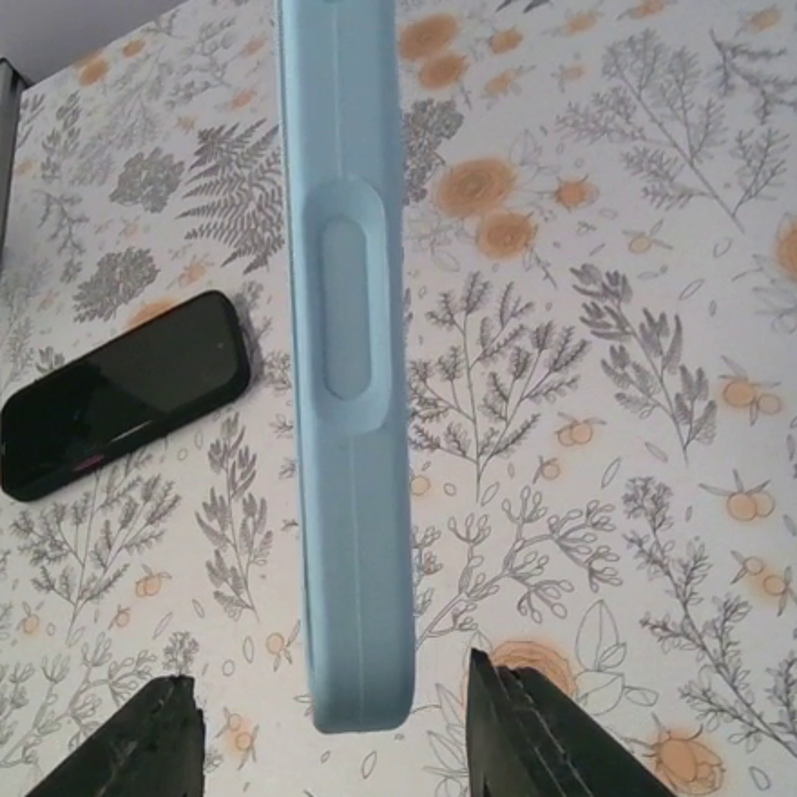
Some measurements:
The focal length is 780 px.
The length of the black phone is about 15.3 cm.
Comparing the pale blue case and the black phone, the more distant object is the black phone.
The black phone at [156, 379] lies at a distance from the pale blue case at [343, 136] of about 34.8 cm.
